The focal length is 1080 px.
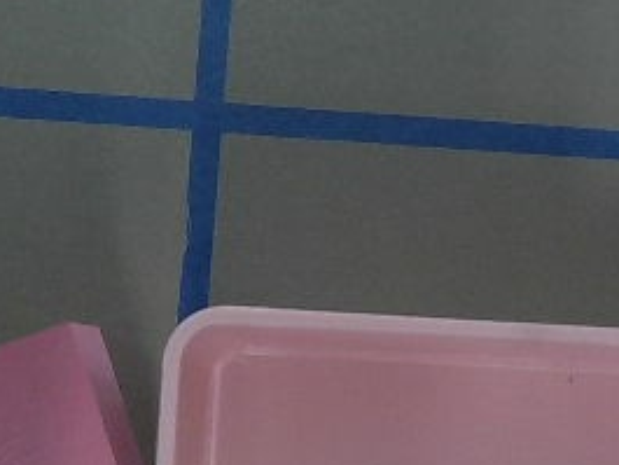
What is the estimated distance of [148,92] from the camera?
0.373 meters

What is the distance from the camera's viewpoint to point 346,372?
0.365 m

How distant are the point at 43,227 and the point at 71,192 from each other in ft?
0.050

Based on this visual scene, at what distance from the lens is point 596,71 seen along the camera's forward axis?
1.262ft

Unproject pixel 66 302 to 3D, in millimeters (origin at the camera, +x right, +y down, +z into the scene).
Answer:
(-83, 24, 364)

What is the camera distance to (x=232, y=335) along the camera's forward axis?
290mm

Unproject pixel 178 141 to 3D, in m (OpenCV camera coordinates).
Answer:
(-0.045, -0.031, 0.372)

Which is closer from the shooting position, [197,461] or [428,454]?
[197,461]

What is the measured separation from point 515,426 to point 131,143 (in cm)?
16.3

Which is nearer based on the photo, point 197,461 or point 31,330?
point 197,461

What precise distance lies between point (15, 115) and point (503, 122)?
0.550 feet

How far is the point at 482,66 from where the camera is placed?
0.382 metres

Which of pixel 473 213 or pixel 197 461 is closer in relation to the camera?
pixel 197 461

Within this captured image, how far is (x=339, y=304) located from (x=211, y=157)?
67 millimetres

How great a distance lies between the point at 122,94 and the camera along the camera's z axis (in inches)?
14.66

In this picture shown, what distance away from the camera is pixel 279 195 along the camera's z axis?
373 mm

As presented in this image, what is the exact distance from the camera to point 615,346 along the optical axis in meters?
0.274

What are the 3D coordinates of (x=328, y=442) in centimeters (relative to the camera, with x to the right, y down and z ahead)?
(0.6, 7.1, 36.3)

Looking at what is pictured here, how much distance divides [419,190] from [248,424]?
99 millimetres

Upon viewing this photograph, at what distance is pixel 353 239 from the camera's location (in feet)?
1.223

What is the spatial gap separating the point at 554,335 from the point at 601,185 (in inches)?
4.88
